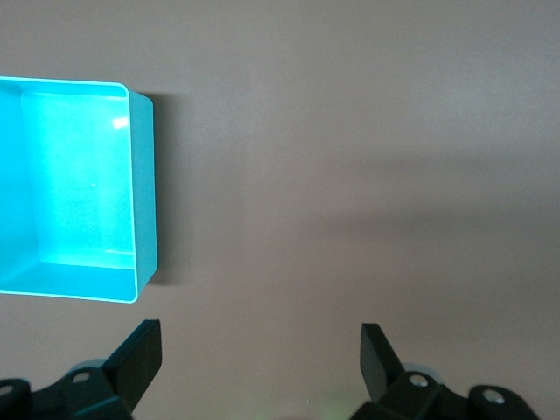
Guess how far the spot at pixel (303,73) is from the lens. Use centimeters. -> 52.9 centimeters
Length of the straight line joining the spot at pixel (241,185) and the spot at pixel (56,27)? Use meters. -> 0.379 meters
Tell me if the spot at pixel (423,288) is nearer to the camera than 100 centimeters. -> Yes
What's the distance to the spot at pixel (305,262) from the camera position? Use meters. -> 0.599 meters
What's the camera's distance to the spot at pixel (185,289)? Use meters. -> 0.621 meters
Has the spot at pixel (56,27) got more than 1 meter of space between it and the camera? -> No
